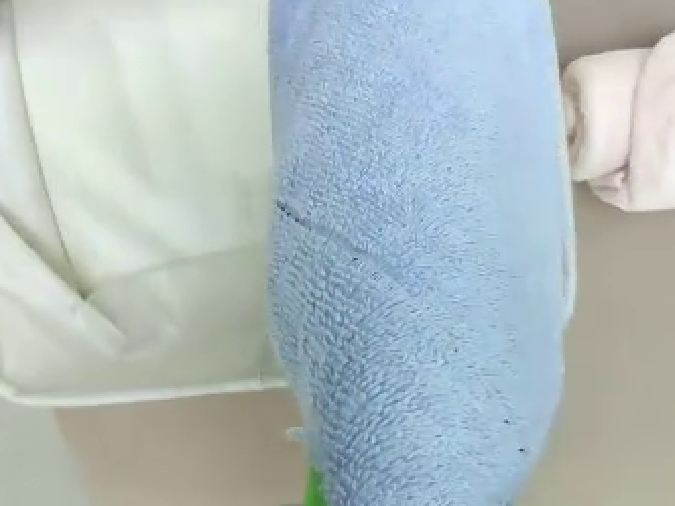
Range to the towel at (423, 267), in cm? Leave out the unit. 12.0
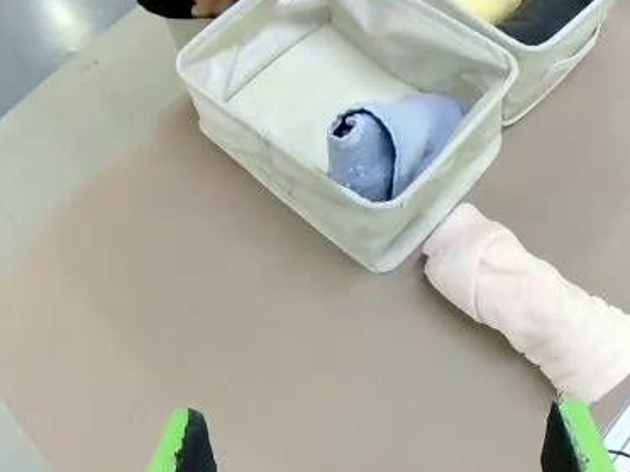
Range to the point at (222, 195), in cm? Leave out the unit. 65.5
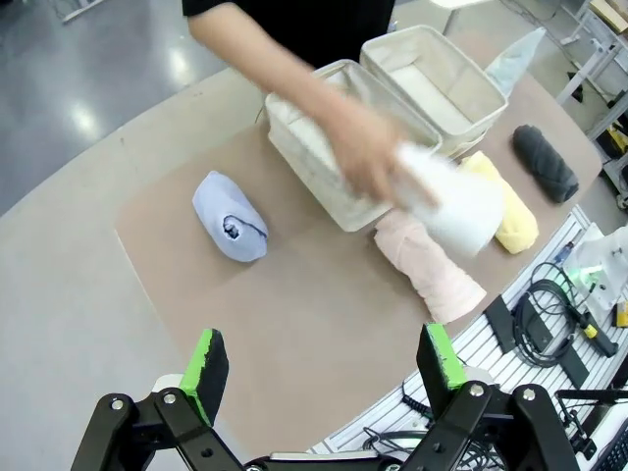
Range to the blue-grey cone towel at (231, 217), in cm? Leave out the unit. 52.5
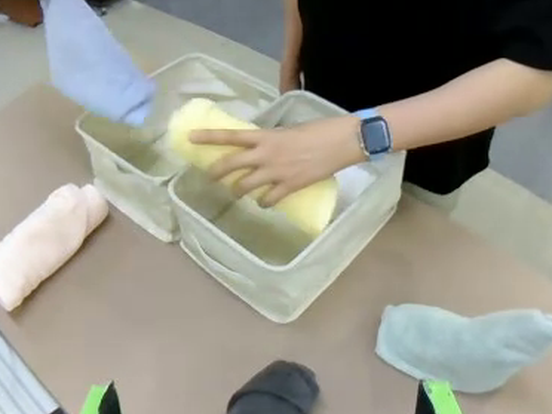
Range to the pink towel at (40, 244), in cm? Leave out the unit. 74.8
